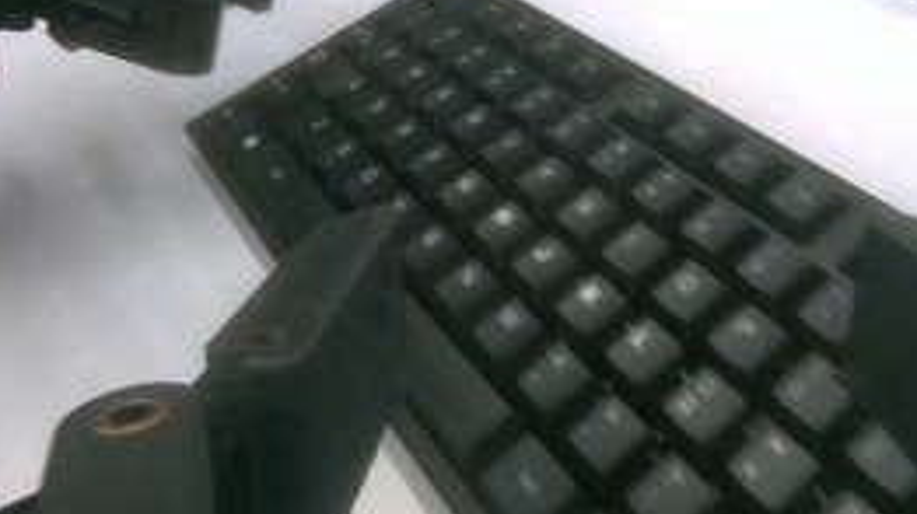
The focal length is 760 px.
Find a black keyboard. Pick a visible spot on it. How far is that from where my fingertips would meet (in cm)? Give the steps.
Where the fingertips would meet: at (618, 250), depth ≈ 11.2 cm
Black keyboard: at (677, 484), depth ≈ 15.3 cm
Ahead = object depth - fingertip depth = 15.3 - 11.2 = 4.1 cm
Right of the fingertips ≈ 1.5 cm
Down from the fingertips ≈ 5.0 cm
Straight-line distance = sqrt(ahead^2 + right^2 + down^2) = sqrt(4.1^2 + 1.5^2 + 5.0^2) = 6.6 cm
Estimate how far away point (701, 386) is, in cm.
16.6
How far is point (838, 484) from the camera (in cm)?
14.7
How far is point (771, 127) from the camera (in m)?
0.248
